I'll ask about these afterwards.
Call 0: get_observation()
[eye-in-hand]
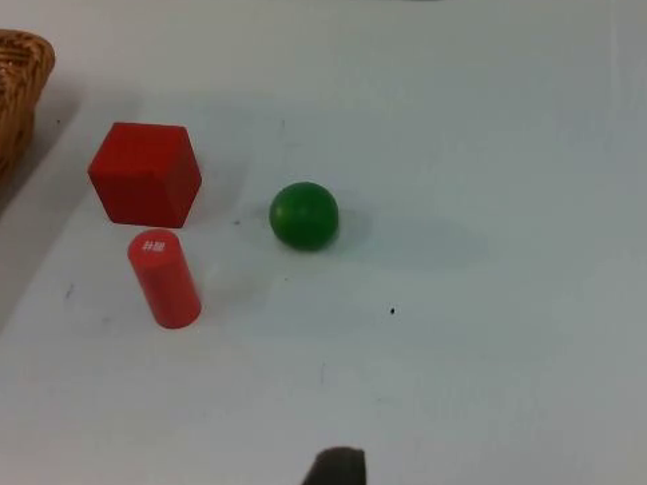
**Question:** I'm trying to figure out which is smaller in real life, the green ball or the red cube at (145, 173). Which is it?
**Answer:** The green ball

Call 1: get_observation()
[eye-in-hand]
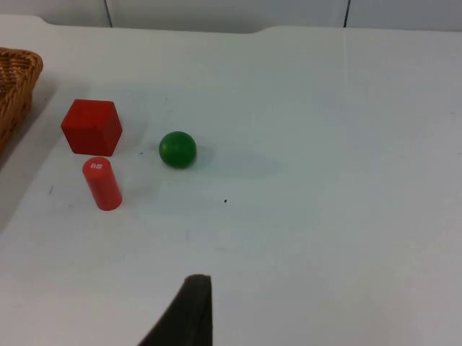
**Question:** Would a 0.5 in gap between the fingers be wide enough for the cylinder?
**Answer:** Nope

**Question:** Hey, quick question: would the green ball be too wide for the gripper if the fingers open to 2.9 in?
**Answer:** Nope

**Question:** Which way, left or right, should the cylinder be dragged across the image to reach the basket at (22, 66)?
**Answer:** Left

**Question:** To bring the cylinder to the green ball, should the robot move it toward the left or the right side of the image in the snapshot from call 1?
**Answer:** Right

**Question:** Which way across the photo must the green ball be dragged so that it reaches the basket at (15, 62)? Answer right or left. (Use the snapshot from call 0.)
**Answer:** Left

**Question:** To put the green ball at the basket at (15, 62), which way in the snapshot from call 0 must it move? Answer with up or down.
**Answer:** Up

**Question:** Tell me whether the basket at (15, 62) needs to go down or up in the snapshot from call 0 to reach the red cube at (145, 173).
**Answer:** Down

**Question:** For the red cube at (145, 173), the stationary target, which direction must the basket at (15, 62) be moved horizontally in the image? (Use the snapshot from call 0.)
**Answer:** Right

